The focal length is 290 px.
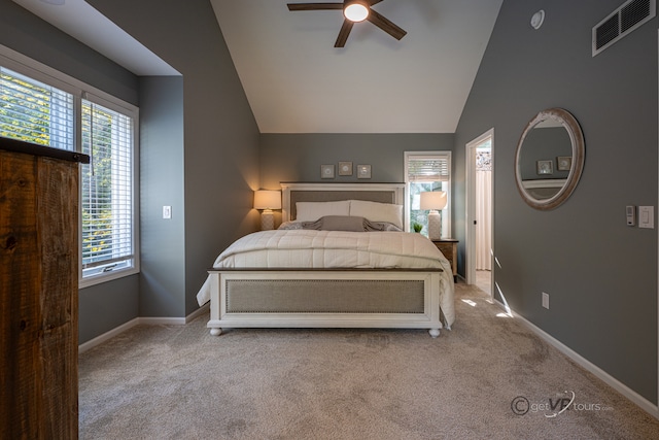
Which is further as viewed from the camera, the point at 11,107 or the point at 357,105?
the point at 357,105

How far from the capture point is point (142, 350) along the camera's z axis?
233 centimetres

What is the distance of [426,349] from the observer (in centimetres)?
230

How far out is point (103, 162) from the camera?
8.27ft

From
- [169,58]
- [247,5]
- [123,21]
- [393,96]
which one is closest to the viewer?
[123,21]

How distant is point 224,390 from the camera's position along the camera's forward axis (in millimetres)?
1809

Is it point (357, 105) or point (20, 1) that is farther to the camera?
point (357, 105)

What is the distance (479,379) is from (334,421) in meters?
1.01

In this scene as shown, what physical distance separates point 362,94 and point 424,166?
1.56 m

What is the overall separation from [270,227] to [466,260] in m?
2.99

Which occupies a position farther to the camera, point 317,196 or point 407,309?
point 317,196

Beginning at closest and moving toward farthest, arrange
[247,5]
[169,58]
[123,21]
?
[123,21]
[169,58]
[247,5]

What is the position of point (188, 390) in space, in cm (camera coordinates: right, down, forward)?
(-87, 105, 182)

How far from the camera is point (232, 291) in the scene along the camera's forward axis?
2.54 meters

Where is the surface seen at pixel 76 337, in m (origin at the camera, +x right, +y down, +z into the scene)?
(-0.59, 0.28, 0.69)

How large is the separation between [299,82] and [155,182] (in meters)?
2.42

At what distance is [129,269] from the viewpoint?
2.76m

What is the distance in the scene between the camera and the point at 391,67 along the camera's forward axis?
3.93 metres

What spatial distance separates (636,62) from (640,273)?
1208 millimetres

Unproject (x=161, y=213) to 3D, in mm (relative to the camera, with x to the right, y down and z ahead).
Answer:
(-1630, -60, 2852)

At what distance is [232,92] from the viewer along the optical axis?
3.87 metres

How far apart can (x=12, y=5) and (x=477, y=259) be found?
6.27 metres

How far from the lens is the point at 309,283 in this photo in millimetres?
2533
